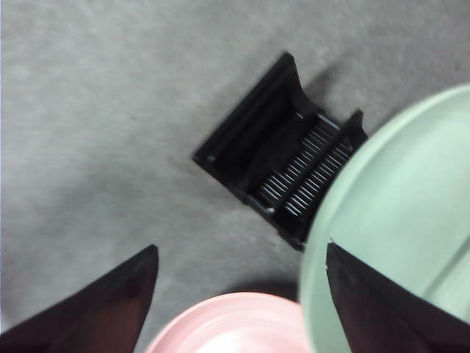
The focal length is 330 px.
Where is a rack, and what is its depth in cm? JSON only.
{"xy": [272, 154], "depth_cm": 29.5}
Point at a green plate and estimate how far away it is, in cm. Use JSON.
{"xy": [396, 221], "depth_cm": 20.2}
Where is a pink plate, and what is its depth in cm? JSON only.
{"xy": [235, 323], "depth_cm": 27.8}
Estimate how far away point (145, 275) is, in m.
0.11
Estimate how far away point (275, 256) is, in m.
0.30
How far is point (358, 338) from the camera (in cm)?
9.5
